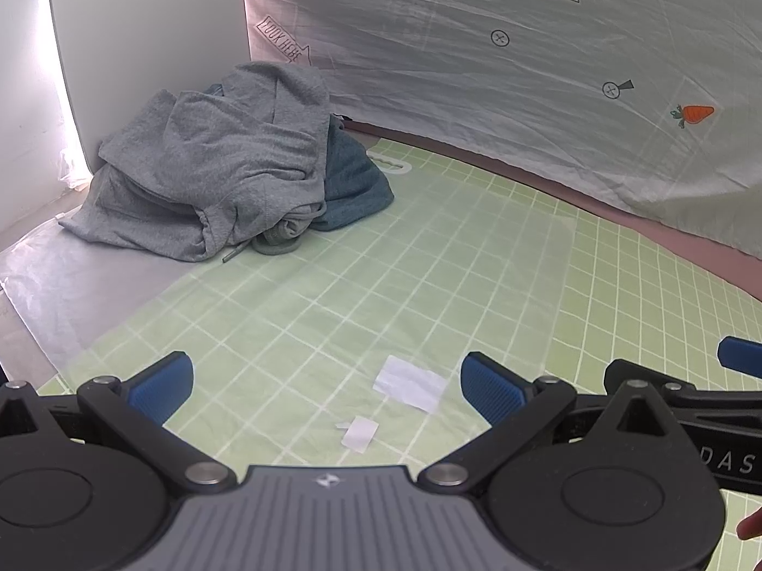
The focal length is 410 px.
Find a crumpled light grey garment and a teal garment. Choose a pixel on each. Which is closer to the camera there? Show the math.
Crumpled light grey garment: at (212, 166), depth: about 46.5 cm
Teal garment: at (354, 183), depth: about 56.0 cm
Compare the depths: 46.5 < 56.0
Answer: crumpled light grey garment
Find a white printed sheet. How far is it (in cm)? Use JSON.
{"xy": [518, 43], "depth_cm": 51.2}
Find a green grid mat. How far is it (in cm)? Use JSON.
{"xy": [382, 275], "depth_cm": 44.2}
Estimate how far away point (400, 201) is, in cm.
56.3
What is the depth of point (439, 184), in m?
0.60
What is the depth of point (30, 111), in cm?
47.8
